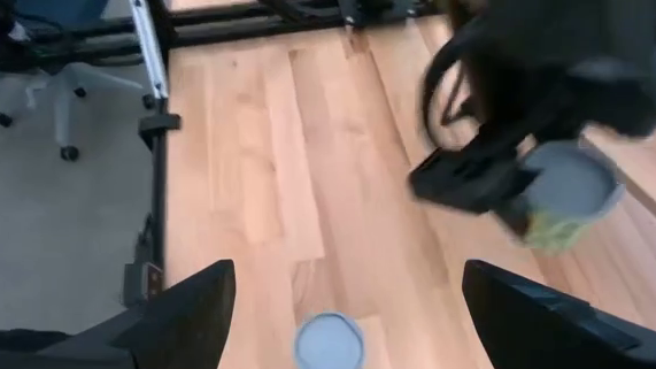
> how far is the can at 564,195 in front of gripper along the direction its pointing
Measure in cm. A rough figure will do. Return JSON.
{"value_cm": 14}
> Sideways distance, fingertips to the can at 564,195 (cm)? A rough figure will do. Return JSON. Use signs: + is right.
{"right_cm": 16}
